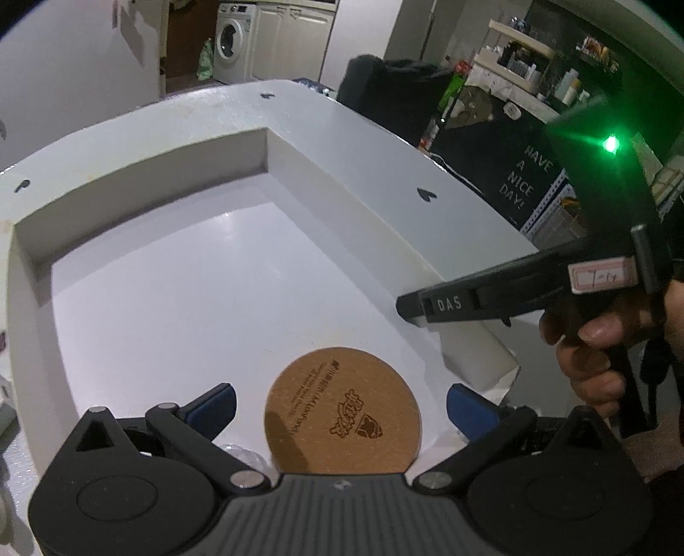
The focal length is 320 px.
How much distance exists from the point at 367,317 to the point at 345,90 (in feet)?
1.52

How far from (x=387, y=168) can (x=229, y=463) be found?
0.39 meters

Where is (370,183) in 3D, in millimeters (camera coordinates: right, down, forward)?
(34, -148, 345)

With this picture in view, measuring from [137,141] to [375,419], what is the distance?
1.411 ft

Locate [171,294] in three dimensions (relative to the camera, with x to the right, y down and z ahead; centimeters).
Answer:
(-12.5, -1.2, 21.0)

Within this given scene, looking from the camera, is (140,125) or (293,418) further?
(140,125)

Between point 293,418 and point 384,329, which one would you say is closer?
point 293,418

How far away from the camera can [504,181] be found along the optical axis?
123.8cm

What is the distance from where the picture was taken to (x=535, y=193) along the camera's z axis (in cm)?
113.0

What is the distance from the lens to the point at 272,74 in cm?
182.2

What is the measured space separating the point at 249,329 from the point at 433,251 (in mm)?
193

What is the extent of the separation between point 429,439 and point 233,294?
0.17m

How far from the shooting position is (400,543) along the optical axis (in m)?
0.04

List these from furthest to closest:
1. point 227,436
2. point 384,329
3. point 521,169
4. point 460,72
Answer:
point 460,72 → point 521,169 → point 384,329 → point 227,436

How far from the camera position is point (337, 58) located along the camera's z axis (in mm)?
1385

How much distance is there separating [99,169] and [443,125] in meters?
1.52

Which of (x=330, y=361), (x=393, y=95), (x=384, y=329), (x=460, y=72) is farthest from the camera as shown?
(x=460, y=72)

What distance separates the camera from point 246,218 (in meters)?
0.27

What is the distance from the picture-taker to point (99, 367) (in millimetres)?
167

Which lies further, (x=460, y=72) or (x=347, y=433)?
(x=460, y=72)

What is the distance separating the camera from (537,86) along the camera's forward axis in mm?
895

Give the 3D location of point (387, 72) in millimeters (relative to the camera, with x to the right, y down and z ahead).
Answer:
(83, -433, 455)

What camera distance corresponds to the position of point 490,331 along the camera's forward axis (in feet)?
0.64
